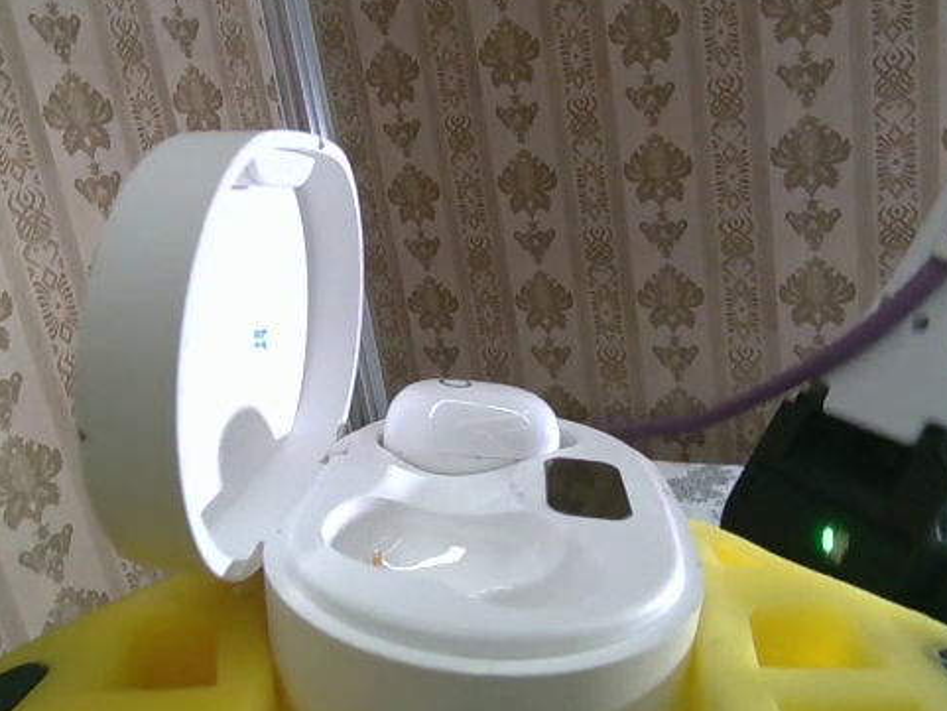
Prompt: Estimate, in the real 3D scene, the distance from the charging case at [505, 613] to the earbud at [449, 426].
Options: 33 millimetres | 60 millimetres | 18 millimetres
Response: 33 millimetres

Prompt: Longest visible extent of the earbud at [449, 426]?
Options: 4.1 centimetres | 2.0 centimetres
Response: 2.0 centimetres

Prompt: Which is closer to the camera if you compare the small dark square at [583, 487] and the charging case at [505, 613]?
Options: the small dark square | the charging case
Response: the charging case

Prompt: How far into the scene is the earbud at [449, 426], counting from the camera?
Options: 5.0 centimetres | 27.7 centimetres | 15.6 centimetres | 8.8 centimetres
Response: 8.8 centimetres

